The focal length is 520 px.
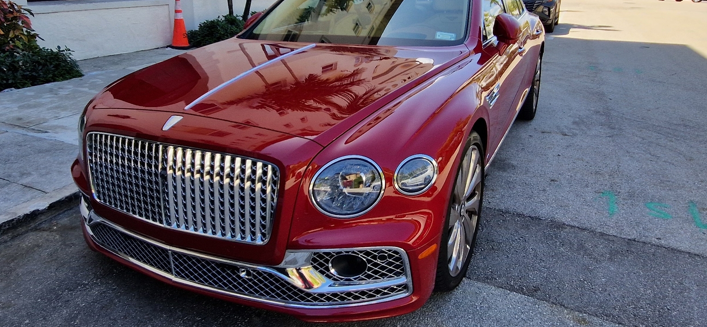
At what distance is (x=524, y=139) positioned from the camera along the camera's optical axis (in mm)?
5120

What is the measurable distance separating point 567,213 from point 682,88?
5.23 metres

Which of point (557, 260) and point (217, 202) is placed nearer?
point (217, 202)

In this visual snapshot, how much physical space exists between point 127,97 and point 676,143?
4.92m

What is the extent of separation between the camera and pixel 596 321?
2469mm

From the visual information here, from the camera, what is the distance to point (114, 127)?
2.27m

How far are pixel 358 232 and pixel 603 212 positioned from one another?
233 cm

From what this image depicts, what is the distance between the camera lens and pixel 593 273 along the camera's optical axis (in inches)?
112

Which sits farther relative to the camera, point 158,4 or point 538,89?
point 158,4

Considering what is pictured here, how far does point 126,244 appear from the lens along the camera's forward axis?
239cm

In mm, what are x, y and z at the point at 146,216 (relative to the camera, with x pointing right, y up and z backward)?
(-911, -230, -2241)

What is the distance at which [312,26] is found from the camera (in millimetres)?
3558

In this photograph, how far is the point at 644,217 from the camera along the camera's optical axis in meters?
3.54

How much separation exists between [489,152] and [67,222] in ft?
8.91

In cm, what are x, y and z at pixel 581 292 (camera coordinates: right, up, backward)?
(115, -65, -269)

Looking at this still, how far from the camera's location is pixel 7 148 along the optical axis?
4.21m

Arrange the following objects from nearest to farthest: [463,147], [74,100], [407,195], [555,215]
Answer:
[407,195] < [463,147] < [555,215] < [74,100]

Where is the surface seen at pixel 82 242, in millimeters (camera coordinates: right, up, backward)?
(-1627, -470, -3054)

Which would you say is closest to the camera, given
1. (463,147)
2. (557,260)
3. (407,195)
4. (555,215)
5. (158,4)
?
(407,195)

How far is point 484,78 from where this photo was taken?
2969 millimetres

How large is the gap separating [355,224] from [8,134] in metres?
4.07

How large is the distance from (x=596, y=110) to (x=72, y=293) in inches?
229

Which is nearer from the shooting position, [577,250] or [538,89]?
[577,250]
